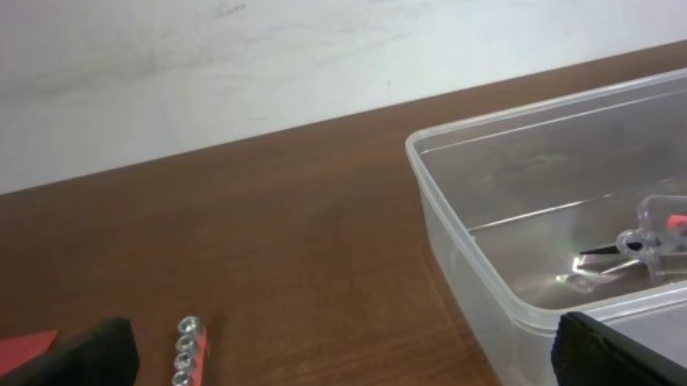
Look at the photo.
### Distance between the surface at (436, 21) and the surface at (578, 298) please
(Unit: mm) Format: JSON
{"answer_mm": 416}

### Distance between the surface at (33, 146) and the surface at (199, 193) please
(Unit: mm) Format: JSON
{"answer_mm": 259}

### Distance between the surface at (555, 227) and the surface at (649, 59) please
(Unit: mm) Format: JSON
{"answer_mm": 429}

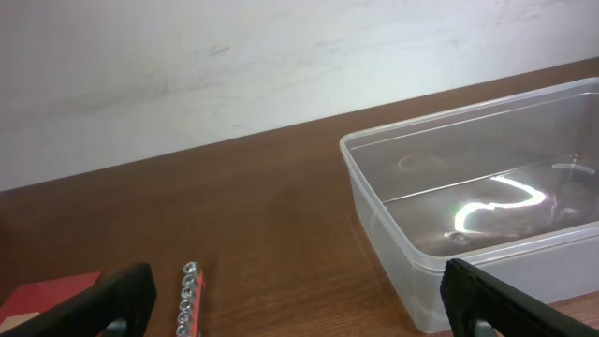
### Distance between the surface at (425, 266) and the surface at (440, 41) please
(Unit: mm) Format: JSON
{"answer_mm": 555}

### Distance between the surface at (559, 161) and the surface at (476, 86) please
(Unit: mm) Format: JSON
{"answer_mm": 318}

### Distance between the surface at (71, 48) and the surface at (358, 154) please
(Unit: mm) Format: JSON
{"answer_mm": 512}

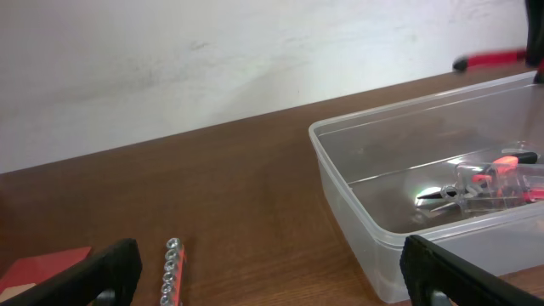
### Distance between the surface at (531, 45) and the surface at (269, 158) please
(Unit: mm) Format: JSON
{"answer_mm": 342}

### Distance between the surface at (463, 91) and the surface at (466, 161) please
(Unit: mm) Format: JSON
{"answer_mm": 100}

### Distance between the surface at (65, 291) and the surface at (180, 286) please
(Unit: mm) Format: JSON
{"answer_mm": 250}

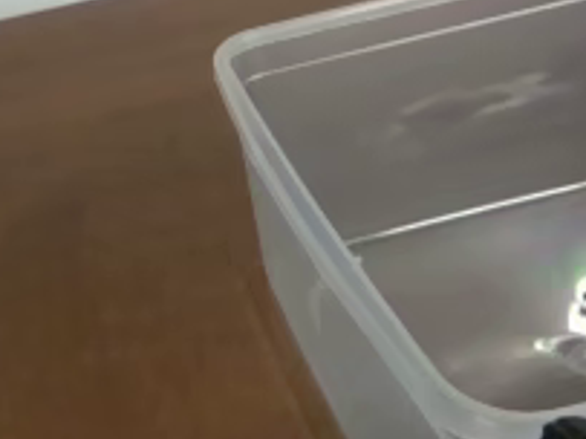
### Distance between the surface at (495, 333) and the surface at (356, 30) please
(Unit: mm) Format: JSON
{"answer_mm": 116}

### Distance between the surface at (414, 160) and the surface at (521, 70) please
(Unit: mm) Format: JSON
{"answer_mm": 50}

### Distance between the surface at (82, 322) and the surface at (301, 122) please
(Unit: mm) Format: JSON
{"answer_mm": 114}

